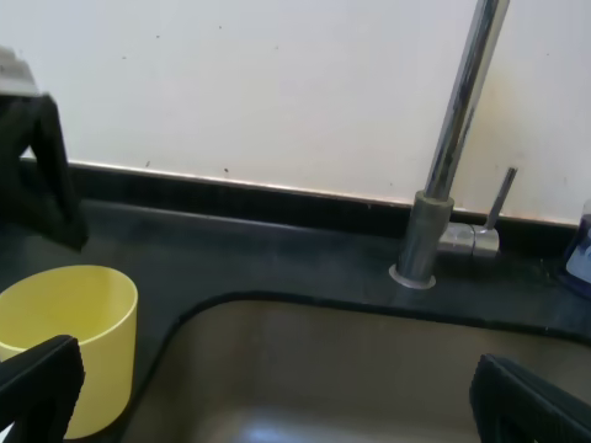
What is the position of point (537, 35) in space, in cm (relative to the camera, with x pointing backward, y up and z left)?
(-47.2, 21.2, -27.5)

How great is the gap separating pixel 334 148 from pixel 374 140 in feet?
0.17

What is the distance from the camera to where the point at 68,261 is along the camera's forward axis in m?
0.41

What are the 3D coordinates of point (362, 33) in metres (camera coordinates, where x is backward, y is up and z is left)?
(-0.465, 0.215, -0.076)

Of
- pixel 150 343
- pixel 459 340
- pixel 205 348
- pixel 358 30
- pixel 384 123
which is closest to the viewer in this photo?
pixel 150 343

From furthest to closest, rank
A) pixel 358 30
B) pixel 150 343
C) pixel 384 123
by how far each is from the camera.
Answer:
pixel 384 123 > pixel 358 30 > pixel 150 343

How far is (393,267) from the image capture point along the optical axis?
0.47 meters

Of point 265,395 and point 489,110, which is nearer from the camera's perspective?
point 265,395

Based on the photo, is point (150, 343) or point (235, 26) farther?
point (235, 26)

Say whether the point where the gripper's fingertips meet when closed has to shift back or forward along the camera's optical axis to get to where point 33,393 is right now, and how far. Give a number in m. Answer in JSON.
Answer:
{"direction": "back", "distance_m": 0.021}

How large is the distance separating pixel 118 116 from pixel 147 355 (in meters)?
0.33

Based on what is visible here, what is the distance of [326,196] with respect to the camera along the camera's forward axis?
20.90 inches

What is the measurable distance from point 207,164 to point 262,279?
0.19 metres

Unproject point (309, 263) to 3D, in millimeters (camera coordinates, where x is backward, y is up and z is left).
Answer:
(-462, -49, -16)

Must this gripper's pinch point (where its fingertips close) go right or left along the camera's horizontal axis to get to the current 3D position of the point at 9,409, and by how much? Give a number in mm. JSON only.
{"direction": "left", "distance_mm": 47}

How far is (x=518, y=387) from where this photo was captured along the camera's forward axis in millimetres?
81

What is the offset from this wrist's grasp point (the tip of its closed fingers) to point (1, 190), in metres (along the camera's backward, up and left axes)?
(-0.077, 0.050, 0.128)

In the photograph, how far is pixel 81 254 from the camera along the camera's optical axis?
0.42 m

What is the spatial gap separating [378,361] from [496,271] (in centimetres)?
19.7

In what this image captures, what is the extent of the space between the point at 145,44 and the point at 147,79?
39 mm

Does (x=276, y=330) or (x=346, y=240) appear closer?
(x=276, y=330)

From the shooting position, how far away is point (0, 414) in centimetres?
6.7

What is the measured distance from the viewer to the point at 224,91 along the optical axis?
19.42 inches

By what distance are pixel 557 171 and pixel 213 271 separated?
1.482 ft

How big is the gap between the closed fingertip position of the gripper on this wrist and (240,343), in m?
0.32

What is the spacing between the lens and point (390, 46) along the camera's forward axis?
470 mm

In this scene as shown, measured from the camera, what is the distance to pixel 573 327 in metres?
0.42
